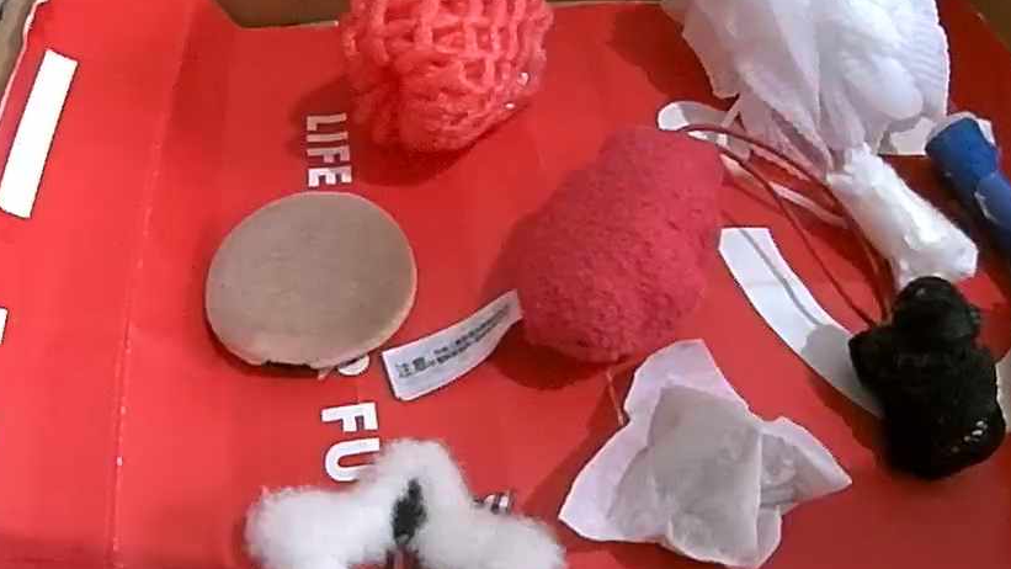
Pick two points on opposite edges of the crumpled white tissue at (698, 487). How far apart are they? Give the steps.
Physical size ≈ 4.2 cm
Endpoints: (621, 423), (774, 550)
Size in the image = sqrt((774 - 621)^2 + (550 - 423)^2) = 199 px
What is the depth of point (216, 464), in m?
0.163
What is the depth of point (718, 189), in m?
0.174
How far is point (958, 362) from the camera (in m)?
0.150
